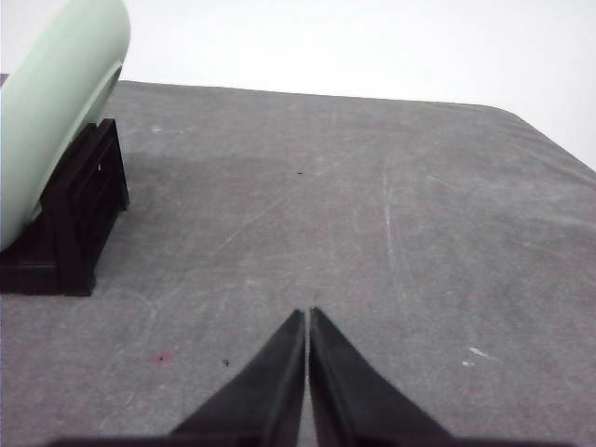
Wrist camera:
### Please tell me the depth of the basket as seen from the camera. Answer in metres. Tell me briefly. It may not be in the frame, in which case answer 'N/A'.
N/A

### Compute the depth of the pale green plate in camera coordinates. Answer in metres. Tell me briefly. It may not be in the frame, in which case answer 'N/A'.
I'd say 0.202 m.

